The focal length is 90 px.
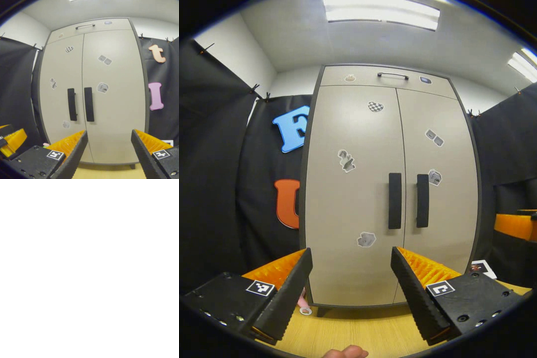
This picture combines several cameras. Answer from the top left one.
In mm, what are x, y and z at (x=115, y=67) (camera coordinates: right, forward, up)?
(103, 364, 106)

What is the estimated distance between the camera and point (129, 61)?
0.347 m

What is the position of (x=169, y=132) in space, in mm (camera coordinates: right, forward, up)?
(888, 644, -564)

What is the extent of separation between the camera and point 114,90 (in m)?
0.359

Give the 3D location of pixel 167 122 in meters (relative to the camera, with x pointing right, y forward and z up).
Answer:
(0.838, 0.670, -0.401)

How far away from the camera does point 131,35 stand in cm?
35.4

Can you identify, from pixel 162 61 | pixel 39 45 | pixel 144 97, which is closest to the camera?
pixel 144 97

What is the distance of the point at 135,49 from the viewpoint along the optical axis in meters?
0.342

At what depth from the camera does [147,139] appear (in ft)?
0.292

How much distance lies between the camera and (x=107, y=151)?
35.3cm

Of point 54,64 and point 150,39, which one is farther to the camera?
point 150,39

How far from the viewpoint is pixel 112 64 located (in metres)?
0.367

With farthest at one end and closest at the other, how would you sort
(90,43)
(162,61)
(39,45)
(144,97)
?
(39,45) > (162,61) > (90,43) > (144,97)

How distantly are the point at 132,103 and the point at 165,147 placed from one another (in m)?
0.291

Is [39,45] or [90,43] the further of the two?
[39,45]

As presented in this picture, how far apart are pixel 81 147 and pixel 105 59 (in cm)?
37.3

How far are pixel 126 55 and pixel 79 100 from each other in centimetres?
30.5

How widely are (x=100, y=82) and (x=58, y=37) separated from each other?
0.445 meters

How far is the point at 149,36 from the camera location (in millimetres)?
868

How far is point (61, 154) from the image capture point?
0.222ft

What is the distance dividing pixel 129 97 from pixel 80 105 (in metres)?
0.216

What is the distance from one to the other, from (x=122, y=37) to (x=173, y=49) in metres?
1.030

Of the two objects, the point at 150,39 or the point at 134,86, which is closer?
the point at 134,86
